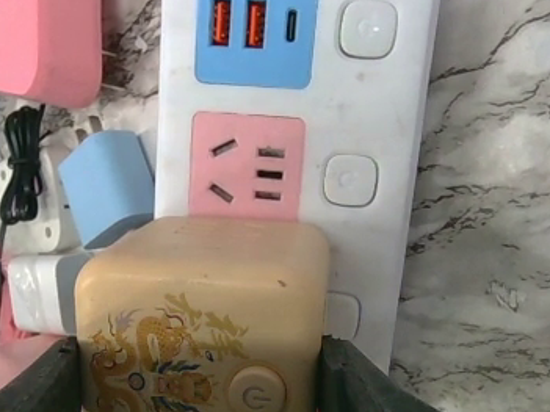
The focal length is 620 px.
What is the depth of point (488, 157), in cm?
18.5
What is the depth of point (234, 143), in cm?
18.0
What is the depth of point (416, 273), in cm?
20.6
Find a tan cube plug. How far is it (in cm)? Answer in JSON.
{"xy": [199, 350], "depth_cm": 13.3}
